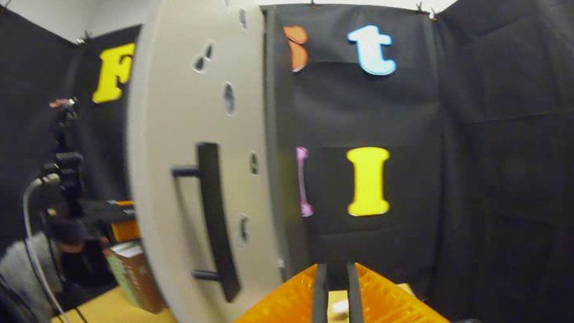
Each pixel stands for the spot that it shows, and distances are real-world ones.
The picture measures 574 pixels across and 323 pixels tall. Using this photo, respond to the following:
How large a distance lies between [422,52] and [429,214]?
86.0 cm

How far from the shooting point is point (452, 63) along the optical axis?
2.921 ft

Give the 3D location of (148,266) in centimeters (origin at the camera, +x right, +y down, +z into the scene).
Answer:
(-48.0, 39.9, 72.2)

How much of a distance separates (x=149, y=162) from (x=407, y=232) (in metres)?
1.117

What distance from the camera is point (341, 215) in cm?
102.7

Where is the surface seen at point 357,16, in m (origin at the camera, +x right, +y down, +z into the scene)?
(0.304, -0.766, 1.005)

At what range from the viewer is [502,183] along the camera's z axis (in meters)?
0.685

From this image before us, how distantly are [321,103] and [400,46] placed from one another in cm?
49.3

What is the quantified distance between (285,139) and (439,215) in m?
0.874

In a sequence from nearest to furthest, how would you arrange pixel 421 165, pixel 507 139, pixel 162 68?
pixel 162 68, pixel 507 139, pixel 421 165

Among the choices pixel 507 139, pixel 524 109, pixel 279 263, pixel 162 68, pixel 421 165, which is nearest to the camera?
pixel 162 68

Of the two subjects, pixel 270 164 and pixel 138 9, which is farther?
pixel 138 9

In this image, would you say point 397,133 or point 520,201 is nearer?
point 520,201

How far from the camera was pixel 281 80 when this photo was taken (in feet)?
1.892

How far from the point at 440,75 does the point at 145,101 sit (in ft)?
3.965

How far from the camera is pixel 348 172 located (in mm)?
1021

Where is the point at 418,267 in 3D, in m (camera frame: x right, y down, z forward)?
(0.598, 0.590, 1.032)

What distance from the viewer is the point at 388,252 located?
102.9 cm

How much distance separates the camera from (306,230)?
1.034 m

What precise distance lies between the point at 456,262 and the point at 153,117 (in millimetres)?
1253

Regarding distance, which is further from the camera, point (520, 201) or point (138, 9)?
point (138, 9)

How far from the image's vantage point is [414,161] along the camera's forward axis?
100.7 centimetres

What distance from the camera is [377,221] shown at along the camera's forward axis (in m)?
1.023
